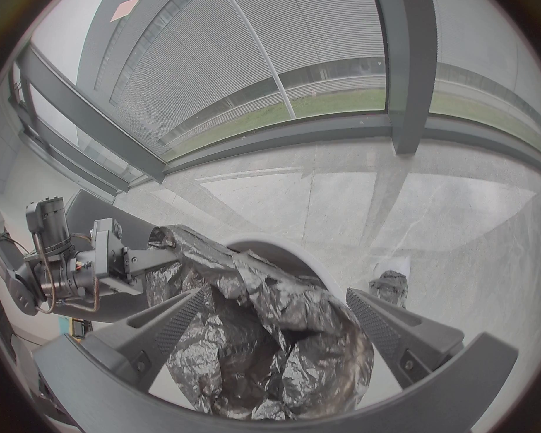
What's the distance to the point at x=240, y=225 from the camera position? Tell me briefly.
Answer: Looks like 50.6 cm.
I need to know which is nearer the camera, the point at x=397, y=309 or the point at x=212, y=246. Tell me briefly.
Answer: The nearer one is the point at x=397, y=309.
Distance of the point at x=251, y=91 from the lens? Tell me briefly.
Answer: I'd say 43.7 cm.
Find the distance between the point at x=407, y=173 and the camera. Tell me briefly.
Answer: The camera is 32.2 cm from the point at x=407, y=173.
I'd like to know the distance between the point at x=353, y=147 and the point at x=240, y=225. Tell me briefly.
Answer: They're about 45.8 cm apart.
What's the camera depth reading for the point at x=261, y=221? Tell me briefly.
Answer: I'd say 47.8 cm.
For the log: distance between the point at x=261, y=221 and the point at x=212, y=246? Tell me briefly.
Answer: Close to 33.5 cm.
